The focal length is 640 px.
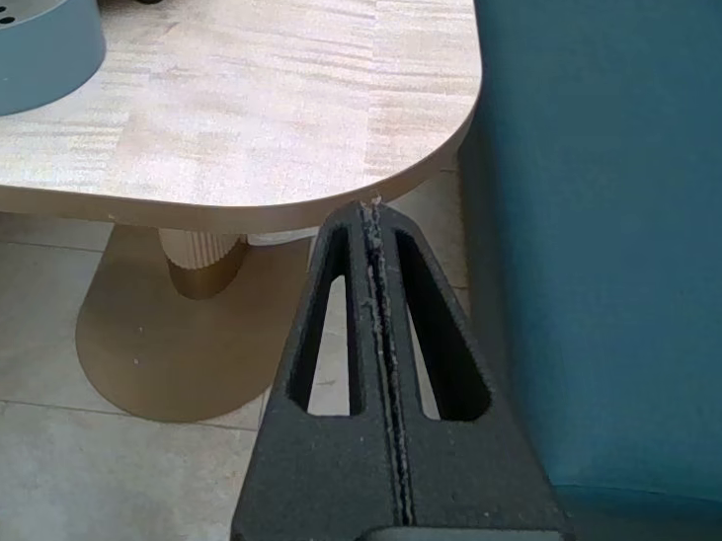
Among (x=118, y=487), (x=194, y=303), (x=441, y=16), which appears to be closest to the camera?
(x=441, y=16)

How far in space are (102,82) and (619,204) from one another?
56.7 cm

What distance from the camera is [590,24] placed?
3.124 ft

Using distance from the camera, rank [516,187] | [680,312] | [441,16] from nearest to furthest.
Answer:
[441,16], [680,312], [516,187]

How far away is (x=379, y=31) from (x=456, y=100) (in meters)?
0.075

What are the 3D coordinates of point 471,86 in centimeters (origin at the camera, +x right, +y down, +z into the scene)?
(6.2, -10.6, 36.7)

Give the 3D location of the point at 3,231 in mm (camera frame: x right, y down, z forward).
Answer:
(-727, -79, 1223)

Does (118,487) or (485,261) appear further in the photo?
(118,487)

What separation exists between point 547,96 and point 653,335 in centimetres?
36.3

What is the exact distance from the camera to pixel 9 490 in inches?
36.54

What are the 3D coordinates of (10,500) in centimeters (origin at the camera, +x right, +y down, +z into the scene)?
(-53.1, 34.8, 92.0)

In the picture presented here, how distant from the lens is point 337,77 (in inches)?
14.44

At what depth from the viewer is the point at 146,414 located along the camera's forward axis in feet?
3.375

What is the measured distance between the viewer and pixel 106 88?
0.355m

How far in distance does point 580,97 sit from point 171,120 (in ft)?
2.118

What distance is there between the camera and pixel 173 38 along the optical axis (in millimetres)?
388

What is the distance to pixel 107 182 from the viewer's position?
12.22 inches

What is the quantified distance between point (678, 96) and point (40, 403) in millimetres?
1060

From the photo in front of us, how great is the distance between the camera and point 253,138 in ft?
1.099

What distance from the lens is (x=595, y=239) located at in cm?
68.7

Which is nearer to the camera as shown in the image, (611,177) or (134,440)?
(611,177)

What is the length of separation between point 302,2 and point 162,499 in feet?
2.598

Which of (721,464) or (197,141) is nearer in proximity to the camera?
(197,141)
